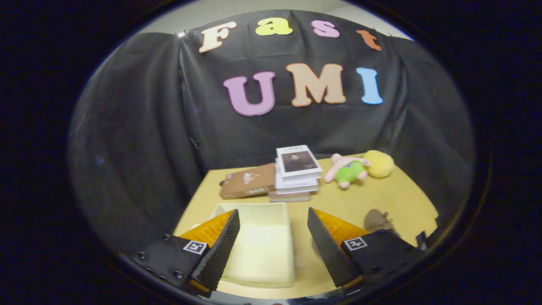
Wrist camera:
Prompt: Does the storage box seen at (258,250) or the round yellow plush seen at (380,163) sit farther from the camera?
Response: round yellow plush

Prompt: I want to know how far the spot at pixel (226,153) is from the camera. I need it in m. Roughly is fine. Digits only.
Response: 0.94

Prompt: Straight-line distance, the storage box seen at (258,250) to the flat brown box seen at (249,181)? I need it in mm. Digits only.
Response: 349

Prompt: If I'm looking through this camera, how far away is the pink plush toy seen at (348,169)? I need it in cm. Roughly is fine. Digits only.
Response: 53

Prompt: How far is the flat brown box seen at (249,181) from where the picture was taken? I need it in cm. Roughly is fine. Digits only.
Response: 61

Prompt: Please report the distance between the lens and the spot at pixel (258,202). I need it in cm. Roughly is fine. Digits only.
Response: 56

